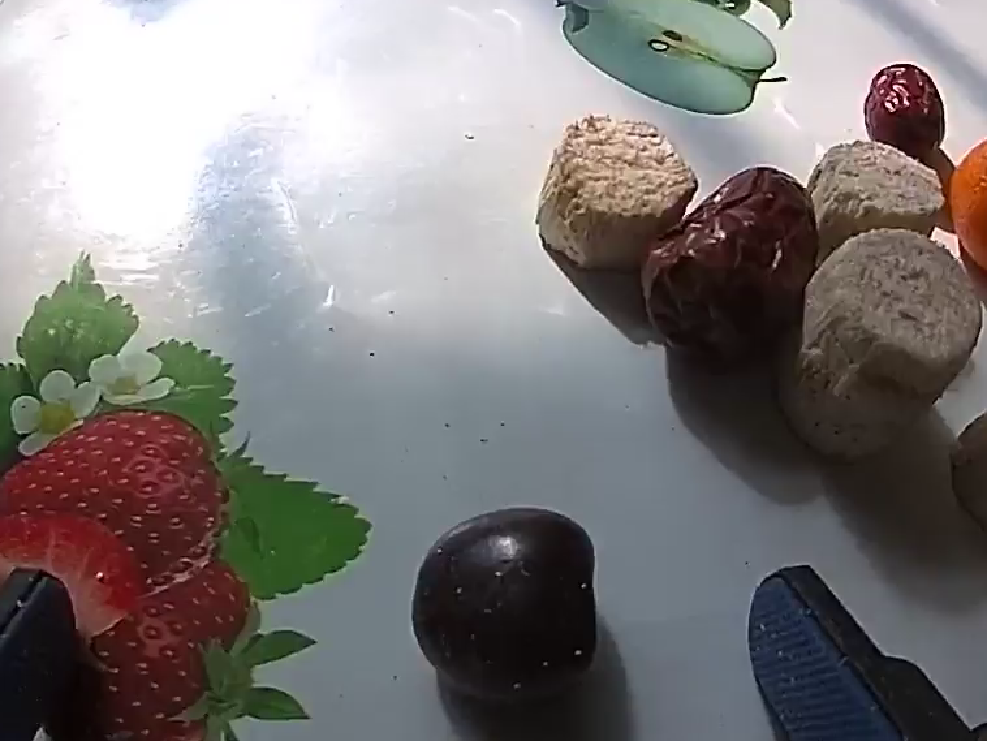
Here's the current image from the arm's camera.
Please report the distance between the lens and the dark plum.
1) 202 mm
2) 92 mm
2) 92 mm
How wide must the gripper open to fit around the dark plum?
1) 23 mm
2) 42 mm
1) 23 mm
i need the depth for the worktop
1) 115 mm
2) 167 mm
2) 167 mm
